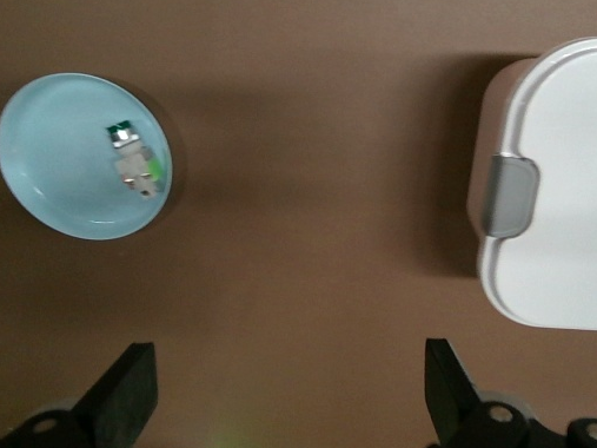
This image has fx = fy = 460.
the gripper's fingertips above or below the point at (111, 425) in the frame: above
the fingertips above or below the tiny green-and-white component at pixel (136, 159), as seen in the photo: below
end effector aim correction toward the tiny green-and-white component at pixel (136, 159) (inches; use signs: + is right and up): (-7.1, 2.2)
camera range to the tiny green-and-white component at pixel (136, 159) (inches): 18.3
